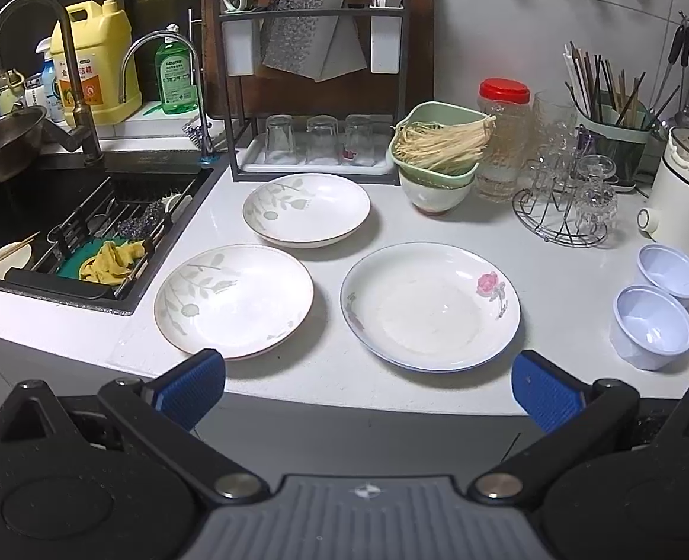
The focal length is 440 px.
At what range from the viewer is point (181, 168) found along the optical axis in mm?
799

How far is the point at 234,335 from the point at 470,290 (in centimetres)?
28.4

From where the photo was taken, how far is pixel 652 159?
73.1cm

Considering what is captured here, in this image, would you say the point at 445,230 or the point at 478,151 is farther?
the point at 445,230

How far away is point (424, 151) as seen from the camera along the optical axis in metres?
0.61

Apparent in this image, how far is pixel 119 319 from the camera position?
0.50 meters

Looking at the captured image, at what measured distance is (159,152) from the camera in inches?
33.82

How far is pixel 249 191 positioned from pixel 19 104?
2.650 ft

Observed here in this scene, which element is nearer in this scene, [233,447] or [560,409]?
[560,409]

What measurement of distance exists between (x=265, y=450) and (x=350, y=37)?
1.905ft

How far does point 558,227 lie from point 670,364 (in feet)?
0.96

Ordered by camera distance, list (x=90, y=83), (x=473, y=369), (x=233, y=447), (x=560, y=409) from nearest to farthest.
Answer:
(x=560, y=409), (x=473, y=369), (x=233, y=447), (x=90, y=83)

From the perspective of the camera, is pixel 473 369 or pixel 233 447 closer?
pixel 473 369

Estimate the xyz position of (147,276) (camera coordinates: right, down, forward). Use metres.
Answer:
(-0.269, -0.002, 0.564)

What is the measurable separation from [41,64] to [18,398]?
1.25 m

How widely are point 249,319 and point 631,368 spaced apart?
0.46 m

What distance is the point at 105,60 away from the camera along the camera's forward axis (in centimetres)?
77.1

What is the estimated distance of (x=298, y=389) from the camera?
1.429 feet

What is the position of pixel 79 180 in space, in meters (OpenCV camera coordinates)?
(-0.590, -0.208, 0.836)

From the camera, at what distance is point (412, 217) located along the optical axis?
66.4 cm

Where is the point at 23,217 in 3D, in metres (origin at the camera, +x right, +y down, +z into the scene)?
(-0.831, -0.143, 0.915)

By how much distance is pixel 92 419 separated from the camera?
0.09 m

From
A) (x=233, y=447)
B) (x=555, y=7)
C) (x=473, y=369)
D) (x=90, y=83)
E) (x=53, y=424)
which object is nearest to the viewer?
(x=53, y=424)
